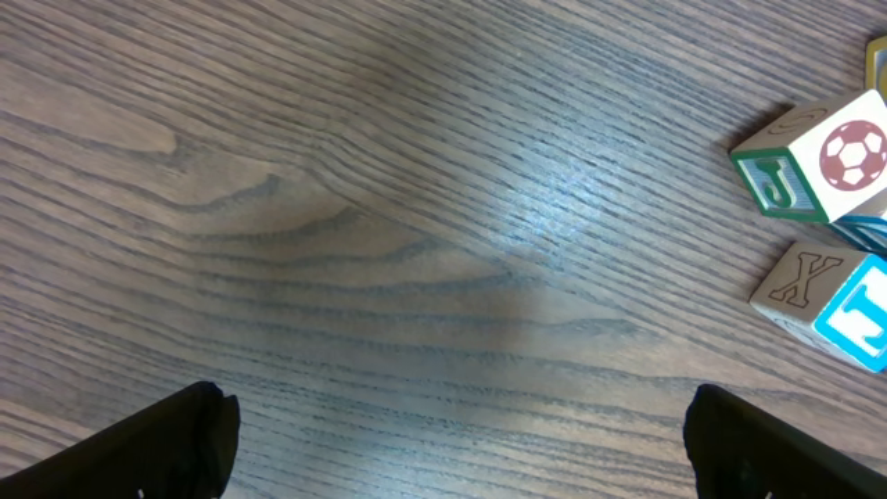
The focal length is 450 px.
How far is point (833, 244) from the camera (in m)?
0.168
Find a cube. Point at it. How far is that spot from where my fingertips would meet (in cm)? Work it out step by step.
Where the fingertips would meet: at (440, 409), depth ≈ 9.5 cm
Cube: at (811, 164), depth ≈ 13.7 cm
Ahead = object depth - fingertip depth = 13.7 - 9.5 = 4.2 cm
Right of the fingertips ≈ 11.3 cm
Down from the fingertips ≈ -6.0 cm
Straight-line distance = sqrt(ahead^2 + right^2 + down^2) = sqrt(4.2^2 + 11.3^2 + (-6.0)^2) = 13.5 cm
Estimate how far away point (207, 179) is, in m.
0.164
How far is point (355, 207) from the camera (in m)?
0.167
